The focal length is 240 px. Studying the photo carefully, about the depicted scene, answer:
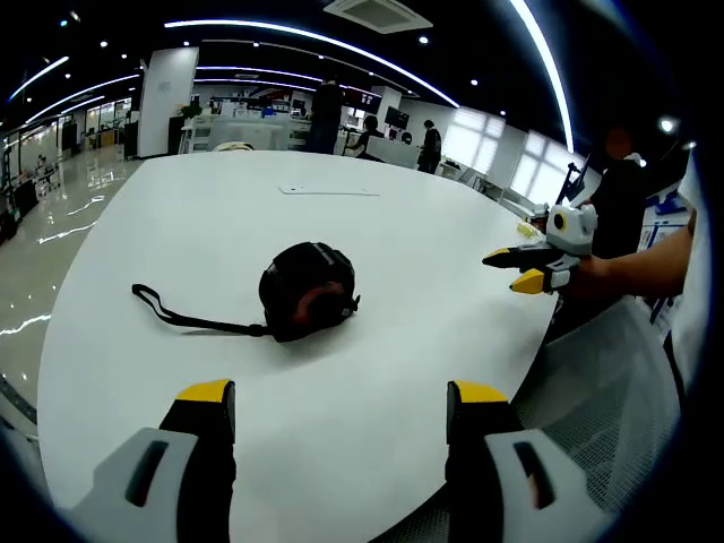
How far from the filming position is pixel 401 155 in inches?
83.88

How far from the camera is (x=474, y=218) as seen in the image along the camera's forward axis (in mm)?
826

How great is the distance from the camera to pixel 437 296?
335 millimetres

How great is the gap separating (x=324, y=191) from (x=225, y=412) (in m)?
0.58

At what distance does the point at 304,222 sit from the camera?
16.62 inches

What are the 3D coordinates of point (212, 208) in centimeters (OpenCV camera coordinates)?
(-26.7, -12.8, 38.7)

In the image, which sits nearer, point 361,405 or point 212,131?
point 361,405

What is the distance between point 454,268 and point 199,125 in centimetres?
328.7

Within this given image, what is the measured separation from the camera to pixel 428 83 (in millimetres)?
4275

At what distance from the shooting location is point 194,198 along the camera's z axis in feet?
1.33

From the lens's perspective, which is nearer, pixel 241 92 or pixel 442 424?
pixel 442 424

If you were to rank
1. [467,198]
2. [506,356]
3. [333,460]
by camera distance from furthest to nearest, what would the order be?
[467,198] > [506,356] > [333,460]

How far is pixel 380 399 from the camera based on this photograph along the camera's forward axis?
0.19 meters

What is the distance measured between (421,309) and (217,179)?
1.910ft

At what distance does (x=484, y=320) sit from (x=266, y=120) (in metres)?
1.34

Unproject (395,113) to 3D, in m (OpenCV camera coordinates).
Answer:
(0.818, -3.067, 3.714)

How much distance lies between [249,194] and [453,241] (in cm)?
49.2

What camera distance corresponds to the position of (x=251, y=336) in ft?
0.68

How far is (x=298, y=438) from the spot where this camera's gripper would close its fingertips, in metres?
0.08

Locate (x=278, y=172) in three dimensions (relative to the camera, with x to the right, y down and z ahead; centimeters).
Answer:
(-22.5, -31.6, 66.0)

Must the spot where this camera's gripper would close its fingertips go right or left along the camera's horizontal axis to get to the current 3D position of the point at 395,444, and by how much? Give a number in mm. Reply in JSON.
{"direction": "right", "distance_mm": 32}

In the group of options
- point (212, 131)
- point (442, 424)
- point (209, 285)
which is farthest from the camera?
point (212, 131)

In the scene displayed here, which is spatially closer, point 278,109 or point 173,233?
point 173,233

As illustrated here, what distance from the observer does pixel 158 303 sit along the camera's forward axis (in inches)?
7.38

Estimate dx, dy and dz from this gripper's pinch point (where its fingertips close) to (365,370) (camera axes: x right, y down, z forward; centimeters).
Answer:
(0.9, 3.1, 9.6)

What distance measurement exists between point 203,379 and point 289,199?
1.388ft

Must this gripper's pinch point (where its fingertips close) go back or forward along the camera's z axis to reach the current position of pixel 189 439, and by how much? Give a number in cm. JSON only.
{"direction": "back", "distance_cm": 6.4}
